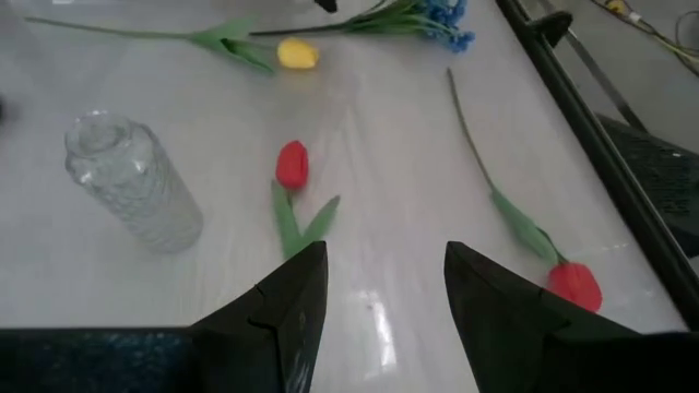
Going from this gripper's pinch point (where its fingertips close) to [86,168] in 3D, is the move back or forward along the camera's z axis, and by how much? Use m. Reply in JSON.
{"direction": "forward", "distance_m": 0.097}

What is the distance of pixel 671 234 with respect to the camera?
0.362m

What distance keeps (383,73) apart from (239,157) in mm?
212

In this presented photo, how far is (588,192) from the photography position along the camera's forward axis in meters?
0.393

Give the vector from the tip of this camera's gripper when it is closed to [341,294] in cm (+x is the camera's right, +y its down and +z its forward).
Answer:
(-2.2, 6.5, 19.9)

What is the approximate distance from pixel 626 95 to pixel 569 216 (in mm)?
2071

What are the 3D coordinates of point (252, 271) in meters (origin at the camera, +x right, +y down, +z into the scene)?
(-0.089, 0.063, 0.309)

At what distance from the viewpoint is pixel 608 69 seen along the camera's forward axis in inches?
78.84

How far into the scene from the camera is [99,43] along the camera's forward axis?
1.366 ft

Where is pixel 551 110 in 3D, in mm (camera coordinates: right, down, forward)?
(252, -113, 450)

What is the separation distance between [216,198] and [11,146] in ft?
0.681

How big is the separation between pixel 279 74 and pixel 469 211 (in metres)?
0.273

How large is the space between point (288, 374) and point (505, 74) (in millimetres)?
503

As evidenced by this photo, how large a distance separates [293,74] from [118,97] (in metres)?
0.194

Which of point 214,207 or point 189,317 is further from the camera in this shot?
point 214,207

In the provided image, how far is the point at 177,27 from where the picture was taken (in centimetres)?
44.4

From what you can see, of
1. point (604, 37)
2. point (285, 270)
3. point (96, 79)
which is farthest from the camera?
point (604, 37)

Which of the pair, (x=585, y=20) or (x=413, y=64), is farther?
(x=585, y=20)

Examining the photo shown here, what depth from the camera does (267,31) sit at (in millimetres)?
460

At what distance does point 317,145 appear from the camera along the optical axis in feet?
1.251

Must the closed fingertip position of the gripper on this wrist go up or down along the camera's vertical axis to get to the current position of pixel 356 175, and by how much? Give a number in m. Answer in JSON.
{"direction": "up", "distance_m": 0.043}

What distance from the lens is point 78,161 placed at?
8.08 inches

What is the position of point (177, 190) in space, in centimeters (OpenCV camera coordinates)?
(-13.2, -0.6, 26.2)

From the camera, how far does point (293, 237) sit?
320 mm

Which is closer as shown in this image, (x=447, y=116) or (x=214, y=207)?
(x=214, y=207)

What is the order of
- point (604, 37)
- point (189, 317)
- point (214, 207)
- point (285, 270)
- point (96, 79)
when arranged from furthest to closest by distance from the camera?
point (604, 37), point (96, 79), point (214, 207), point (189, 317), point (285, 270)

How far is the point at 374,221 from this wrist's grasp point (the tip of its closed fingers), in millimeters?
236
